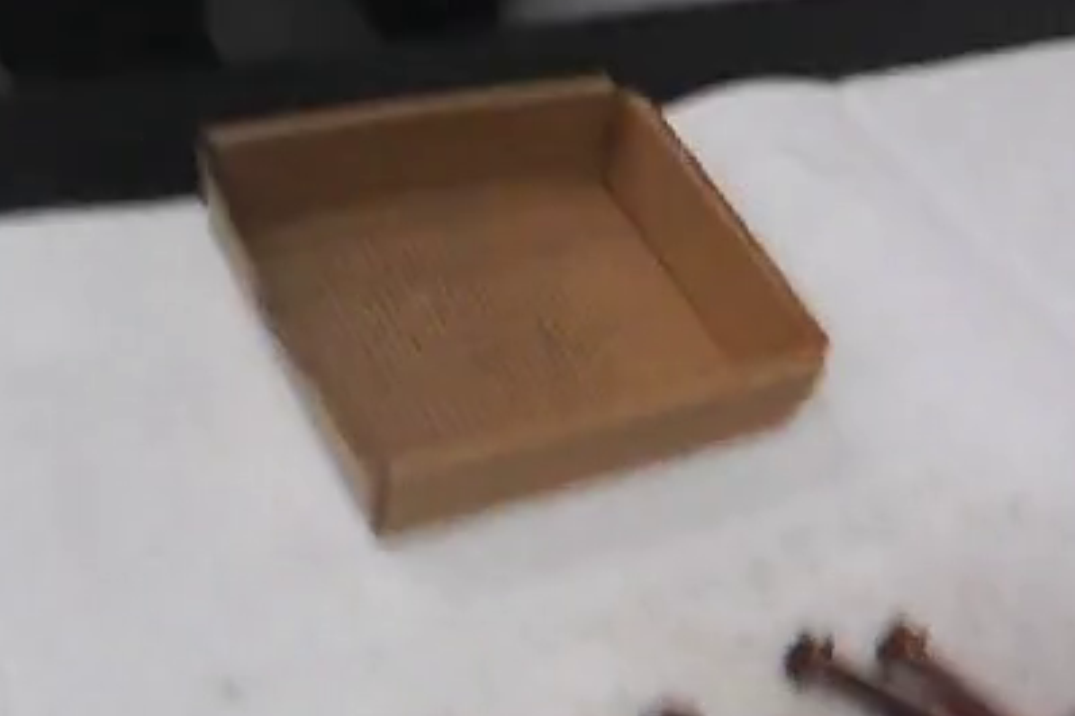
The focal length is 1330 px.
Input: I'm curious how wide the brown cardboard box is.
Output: 163 mm.
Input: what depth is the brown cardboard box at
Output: 495 mm.
